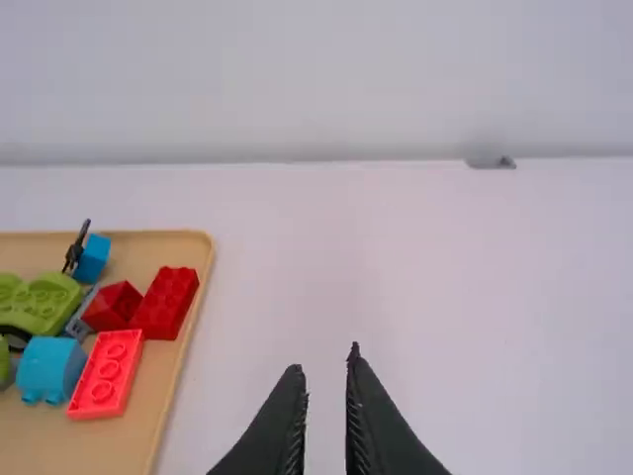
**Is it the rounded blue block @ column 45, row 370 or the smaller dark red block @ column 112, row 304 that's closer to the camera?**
The rounded blue block.

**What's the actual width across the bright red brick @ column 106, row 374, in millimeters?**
Approx. 36 millimeters.

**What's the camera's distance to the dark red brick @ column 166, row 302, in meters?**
Approx. 0.303 meters.

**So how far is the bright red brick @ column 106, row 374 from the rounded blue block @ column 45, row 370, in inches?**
Approx. 1.4 inches.

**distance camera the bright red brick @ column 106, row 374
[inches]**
Approx. 10.2 inches.

